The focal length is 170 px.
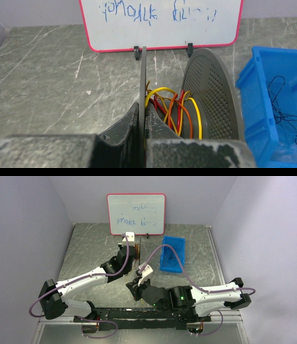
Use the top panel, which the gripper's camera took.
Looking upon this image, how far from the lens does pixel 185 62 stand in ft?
1.600

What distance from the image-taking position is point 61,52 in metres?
0.533

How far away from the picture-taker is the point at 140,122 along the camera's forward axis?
0.112 metres

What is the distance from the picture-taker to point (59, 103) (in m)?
0.441

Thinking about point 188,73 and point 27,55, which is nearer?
point 188,73

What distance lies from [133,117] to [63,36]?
56.5cm

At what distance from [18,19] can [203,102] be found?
691 millimetres

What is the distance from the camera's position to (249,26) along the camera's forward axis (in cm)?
55.2

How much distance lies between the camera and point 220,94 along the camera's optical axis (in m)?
0.142

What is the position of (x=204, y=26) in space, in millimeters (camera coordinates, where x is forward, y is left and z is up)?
(457, -152, 155)

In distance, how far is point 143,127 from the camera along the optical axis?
0.111m

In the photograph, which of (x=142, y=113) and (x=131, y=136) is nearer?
(x=131, y=136)

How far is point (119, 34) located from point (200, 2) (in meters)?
0.228

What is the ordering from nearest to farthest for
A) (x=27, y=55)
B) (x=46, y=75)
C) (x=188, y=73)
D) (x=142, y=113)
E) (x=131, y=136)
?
(x=131, y=136) < (x=142, y=113) < (x=188, y=73) < (x=46, y=75) < (x=27, y=55)

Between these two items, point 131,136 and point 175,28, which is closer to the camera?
point 131,136

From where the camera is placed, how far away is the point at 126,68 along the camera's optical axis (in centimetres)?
48.9

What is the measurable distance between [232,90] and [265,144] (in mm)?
226

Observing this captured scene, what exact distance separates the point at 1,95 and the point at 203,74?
54.2 cm

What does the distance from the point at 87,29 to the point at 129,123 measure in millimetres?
445

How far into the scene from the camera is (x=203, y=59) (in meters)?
0.179

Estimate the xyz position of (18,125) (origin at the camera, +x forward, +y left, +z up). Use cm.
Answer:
(41.7, 32.0, -10.1)

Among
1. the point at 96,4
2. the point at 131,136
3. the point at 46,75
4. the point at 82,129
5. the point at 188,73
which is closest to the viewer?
the point at 131,136

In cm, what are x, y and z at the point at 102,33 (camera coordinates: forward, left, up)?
(47.6, 12.9, 14.0)
